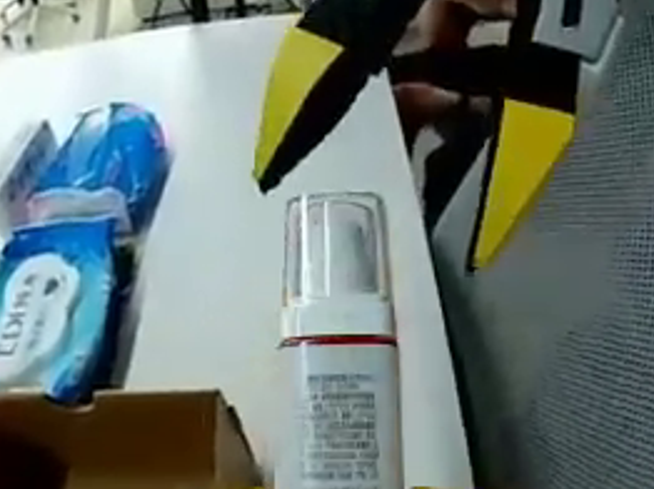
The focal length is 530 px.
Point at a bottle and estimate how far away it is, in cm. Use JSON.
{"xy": [338, 477], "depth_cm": 10.0}
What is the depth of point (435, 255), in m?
0.414
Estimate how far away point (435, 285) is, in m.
0.382
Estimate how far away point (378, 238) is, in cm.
12.7
